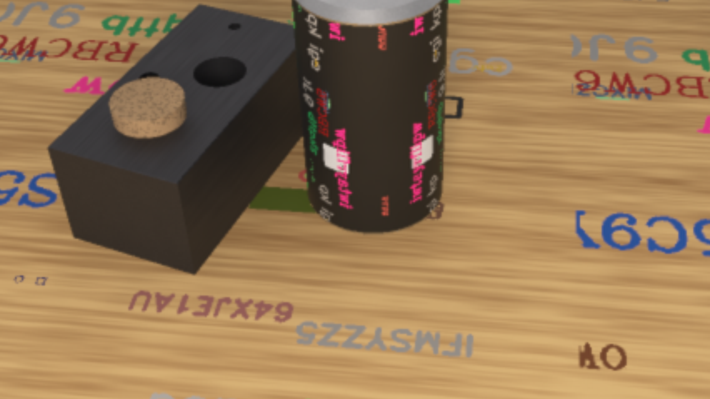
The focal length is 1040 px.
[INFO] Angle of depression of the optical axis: 42°
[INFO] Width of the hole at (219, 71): 25mm
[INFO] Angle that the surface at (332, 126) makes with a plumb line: 0°
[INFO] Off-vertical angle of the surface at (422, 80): 0°
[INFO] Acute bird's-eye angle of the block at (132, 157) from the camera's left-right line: 66°
